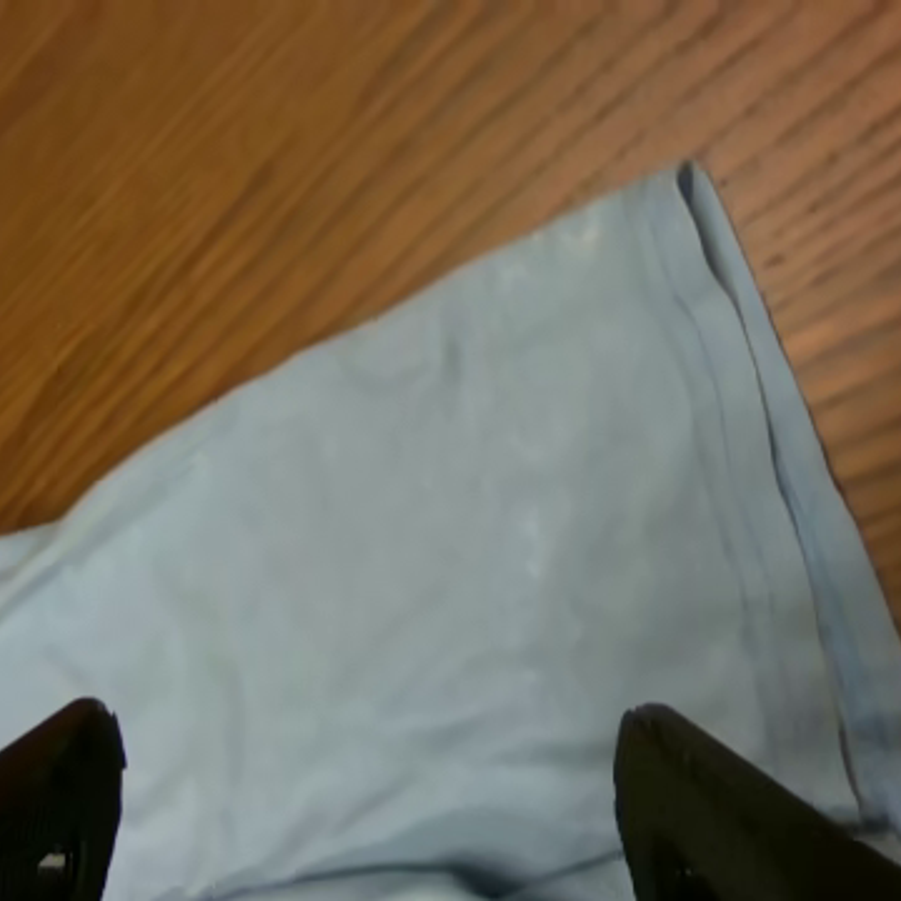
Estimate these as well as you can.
remaining stroke from the gripper tips to the cloth near (491, 534): 115 mm
the cloth near (491, 534) offset left or right of the jaws: 33 mm right
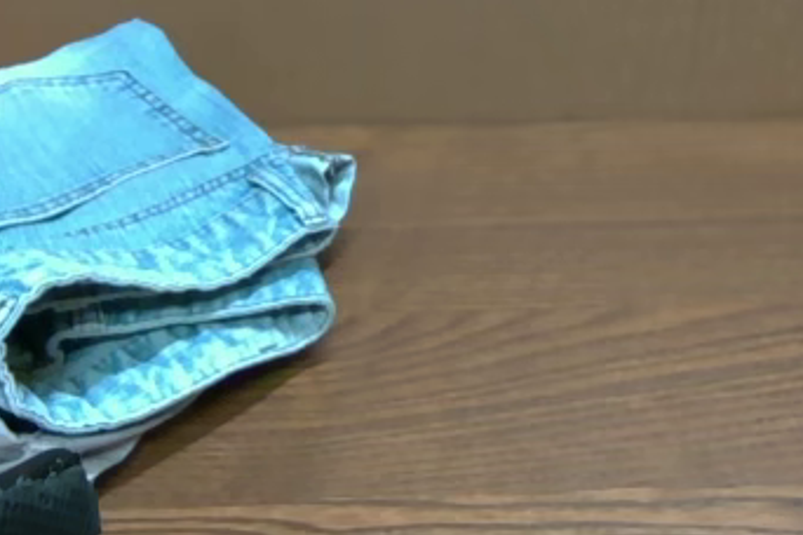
remaining stroke from the gripper tips to the blue cloth near (50, 219): 245 mm
the blue cloth near (50, 219) offset left or right of the jaws: 188 mm left
